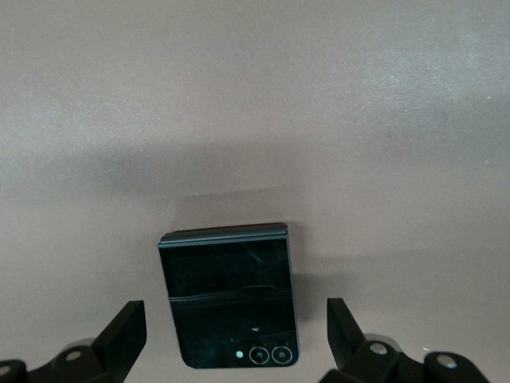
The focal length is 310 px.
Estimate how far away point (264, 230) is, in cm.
15.6
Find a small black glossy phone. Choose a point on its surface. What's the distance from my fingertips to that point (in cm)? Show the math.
Where the fingertips would meet: at (236, 305), depth: about 16.4 cm
Small black glossy phone: at (229, 275), depth: about 15.7 cm
Forward = object depth - fingertip depth = 15.7 - 16.4 = -0.7 cm
Right of the fingertips: about -0.3 cm
Down from the fingertips: about -1.7 cm
Distance = sqrt(forward^2 + right^2 + down^2) = sqrt((-0.7)^2 + (-0.3)^2 + (-1.7)^2) = 1.9 cm
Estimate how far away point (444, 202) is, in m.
0.162
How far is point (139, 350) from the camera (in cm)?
14.1
